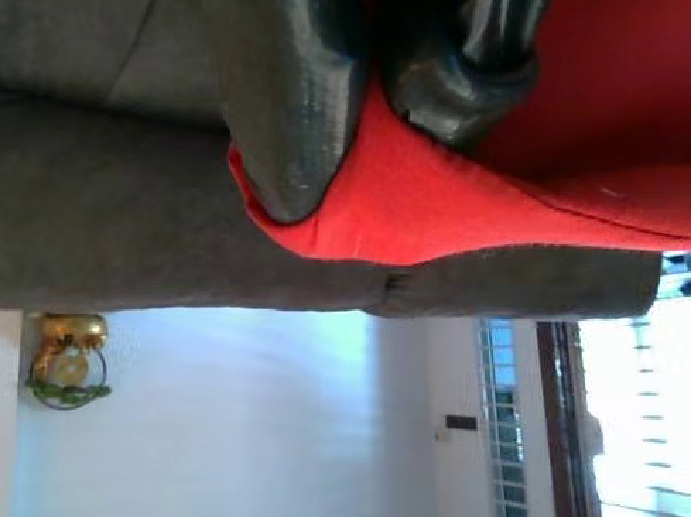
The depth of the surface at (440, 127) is 6.1 centimeters.
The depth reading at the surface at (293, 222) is 7.6 centimeters.
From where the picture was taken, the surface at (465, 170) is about 6.5 centimeters away.
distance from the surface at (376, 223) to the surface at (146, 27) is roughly 56.6 centimeters
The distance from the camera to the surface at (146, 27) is 55.1 centimeters.
